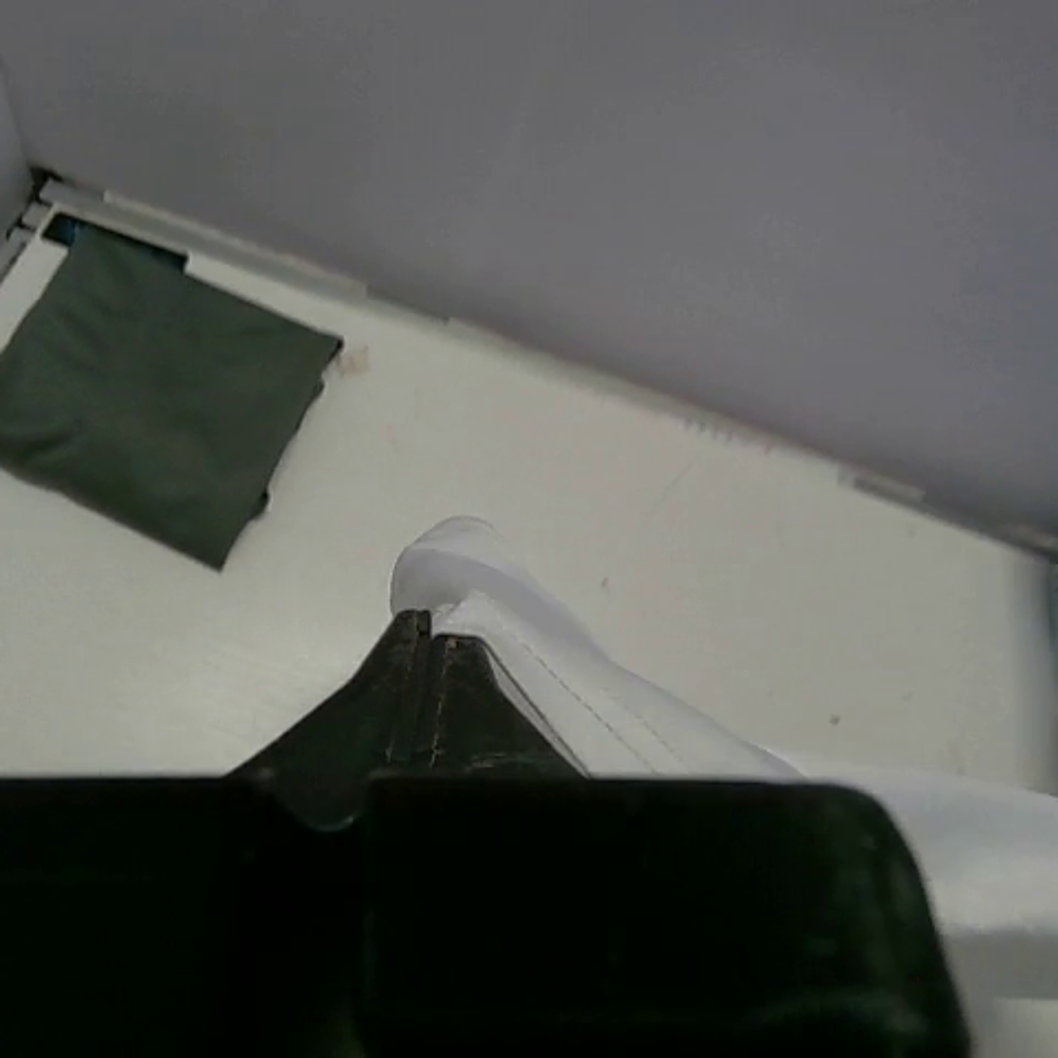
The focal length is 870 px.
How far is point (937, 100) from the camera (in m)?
0.492
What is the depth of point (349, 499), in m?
0.644
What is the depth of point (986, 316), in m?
0.613
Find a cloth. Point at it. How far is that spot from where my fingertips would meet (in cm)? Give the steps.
Where the fingertips would meet: at (437, 635), depth ≈ 14.9 cm
Cloth: at (148, 395), depth ≈ 60.8 cm
Ahead = object depth - fingertip depth = 60.8 - 14.9 = 45.9 cm
Right of the fingertips ≈ -22.0 cm
Down from the fingertips ≈ -11.7 cm
Total distance = sqrt(ahead^2 + right^2 + down^2) = sqrt(45.9^2 + (-22.0)^2 + (-11.7)^2) = 52.2 cm
